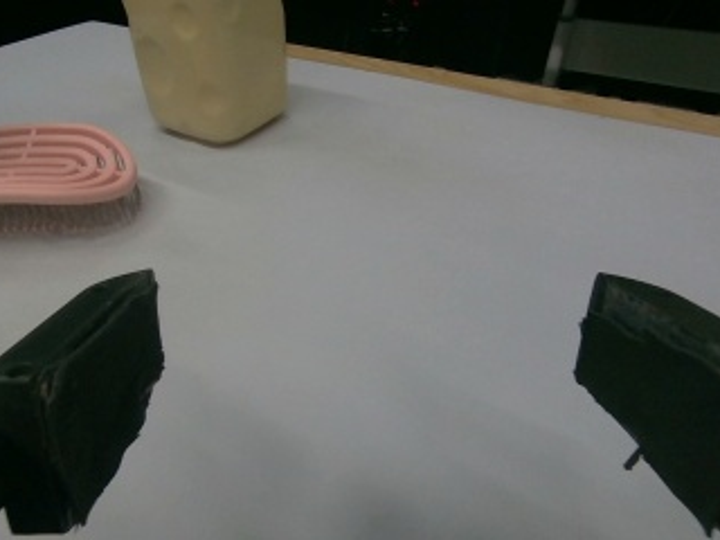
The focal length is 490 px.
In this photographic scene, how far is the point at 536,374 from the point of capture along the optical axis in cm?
19.2

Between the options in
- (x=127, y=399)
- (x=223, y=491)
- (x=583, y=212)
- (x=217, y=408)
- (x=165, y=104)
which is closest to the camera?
(x=127, y=399)

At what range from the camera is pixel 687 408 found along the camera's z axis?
0.072 meters

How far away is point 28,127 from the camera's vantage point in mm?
260

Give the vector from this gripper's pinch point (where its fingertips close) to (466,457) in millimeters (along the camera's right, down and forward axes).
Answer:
(36, 56, 53)

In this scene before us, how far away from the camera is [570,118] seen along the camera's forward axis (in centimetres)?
37.7

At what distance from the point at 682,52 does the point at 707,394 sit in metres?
1.693

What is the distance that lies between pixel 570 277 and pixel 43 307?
243mm

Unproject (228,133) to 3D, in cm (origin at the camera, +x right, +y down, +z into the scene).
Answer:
(-8.9, -9.1, 32.2)

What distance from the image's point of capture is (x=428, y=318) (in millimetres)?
214

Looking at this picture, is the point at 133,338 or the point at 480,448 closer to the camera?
the point at 133,338

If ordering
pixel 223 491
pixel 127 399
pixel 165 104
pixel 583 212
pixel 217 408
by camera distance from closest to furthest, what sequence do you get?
pixel 127 399 → pixel 223 491 → pixel 217 408 → pixel 583 212 → pixel 165 104

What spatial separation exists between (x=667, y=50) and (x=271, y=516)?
1.692 meters

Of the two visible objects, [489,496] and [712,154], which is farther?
[712,154]

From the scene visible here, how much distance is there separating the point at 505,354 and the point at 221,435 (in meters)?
0.113

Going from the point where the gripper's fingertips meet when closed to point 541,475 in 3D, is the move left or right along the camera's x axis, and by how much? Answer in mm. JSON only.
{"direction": "right", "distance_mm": 59}

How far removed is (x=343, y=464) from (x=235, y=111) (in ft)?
0.790

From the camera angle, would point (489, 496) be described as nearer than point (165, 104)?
Yes

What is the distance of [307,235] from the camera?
0.257m

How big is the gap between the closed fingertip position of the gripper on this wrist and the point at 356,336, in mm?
94

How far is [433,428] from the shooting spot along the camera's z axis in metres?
0.173

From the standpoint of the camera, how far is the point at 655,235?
0.864ft

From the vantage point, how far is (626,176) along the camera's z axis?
0.310 m

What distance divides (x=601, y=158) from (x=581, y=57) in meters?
1.438

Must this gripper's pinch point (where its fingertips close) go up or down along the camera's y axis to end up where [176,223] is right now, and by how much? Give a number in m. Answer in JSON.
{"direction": "up", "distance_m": 0.032}

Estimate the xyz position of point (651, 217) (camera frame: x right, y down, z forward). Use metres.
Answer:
(0.156, -0.029, 0.276)

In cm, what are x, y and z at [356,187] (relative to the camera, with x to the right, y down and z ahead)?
(-0.3, -4.9, 29.5)
